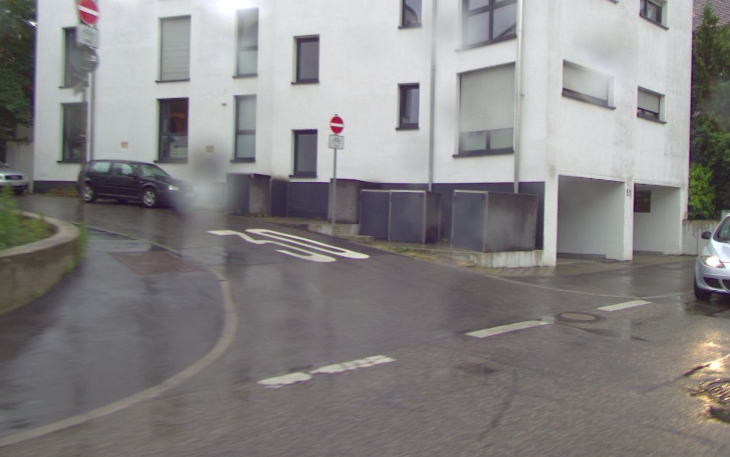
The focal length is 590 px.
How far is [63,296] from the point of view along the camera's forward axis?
22.8 ft

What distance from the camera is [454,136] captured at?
52.8 ft

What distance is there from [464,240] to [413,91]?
8.69 metres

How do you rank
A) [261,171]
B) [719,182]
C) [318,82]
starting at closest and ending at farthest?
[318,82], [261,171], [719,182]

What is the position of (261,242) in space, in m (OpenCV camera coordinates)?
(-2.17, 0.28, 12.36)

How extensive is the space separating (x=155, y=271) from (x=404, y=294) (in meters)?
3.60

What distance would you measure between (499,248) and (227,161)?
10.9 metres

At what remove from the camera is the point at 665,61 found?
58.7 ft

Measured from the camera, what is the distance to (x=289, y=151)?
18230 millimetres

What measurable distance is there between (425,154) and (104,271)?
10635 millimetres

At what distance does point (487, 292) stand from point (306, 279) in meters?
2.89

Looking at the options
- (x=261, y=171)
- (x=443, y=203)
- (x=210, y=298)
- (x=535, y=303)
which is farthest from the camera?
(x=261, y=171)

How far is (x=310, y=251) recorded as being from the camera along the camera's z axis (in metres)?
11.6

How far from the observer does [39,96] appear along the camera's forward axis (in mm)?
22636

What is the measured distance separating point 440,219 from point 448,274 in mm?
5405

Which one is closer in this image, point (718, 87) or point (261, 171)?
point (261, 171)

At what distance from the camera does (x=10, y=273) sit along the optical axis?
631 cm

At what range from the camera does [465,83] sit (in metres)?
16.0

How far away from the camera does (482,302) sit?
8799mm

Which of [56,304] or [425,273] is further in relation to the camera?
[425,273]

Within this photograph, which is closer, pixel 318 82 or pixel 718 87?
pixel 318 82

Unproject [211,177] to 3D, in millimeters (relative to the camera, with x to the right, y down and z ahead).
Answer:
(-5318, -1684, 20335)

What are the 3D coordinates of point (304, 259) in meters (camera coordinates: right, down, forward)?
(-1.10, 0.54, 10.76)
